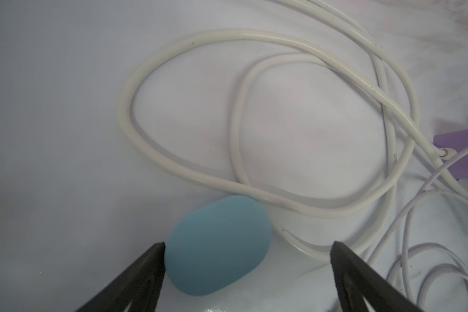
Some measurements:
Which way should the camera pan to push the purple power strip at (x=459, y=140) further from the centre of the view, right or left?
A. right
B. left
B
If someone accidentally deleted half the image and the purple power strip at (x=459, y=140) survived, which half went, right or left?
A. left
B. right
A
